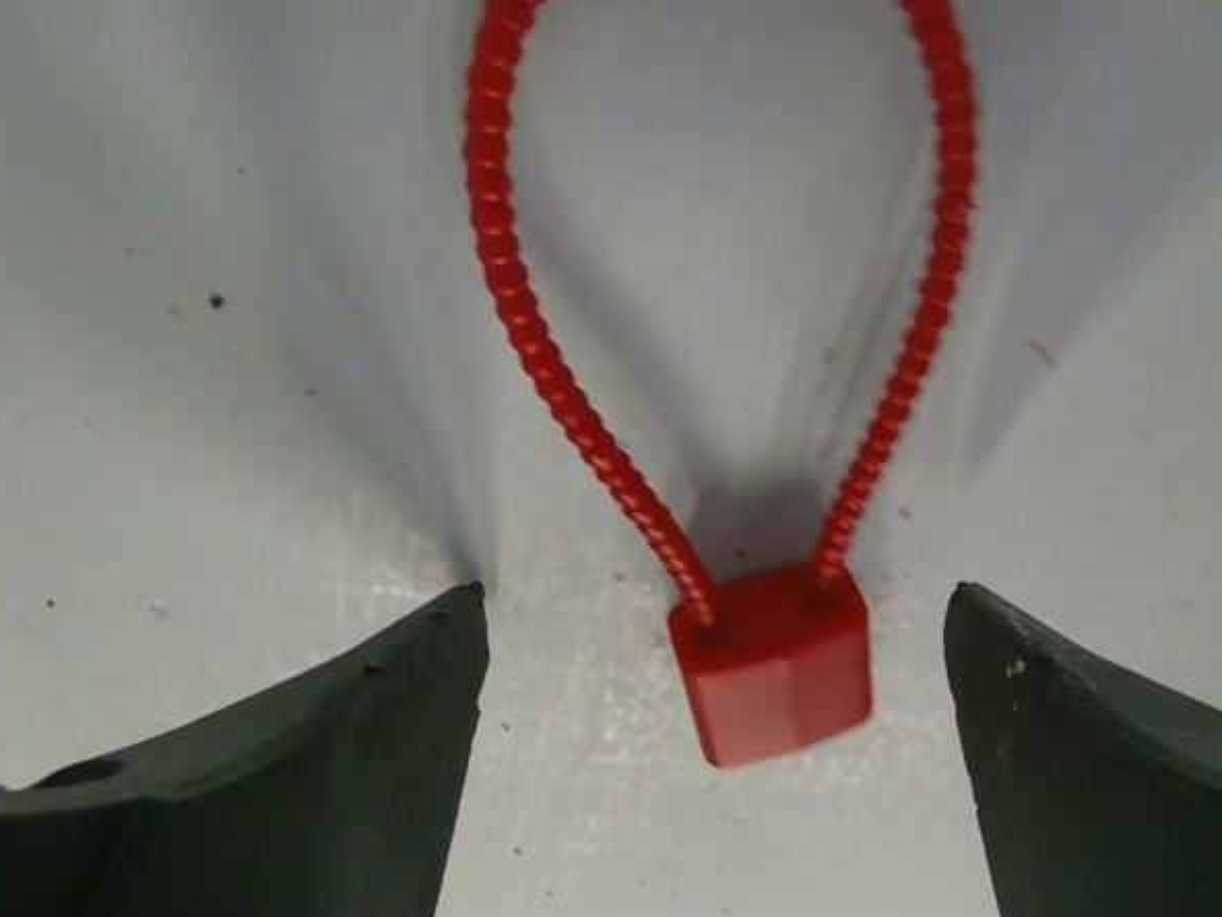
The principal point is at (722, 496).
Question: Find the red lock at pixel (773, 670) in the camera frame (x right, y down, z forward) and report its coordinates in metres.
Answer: (0.008, 0.029, 0.147)

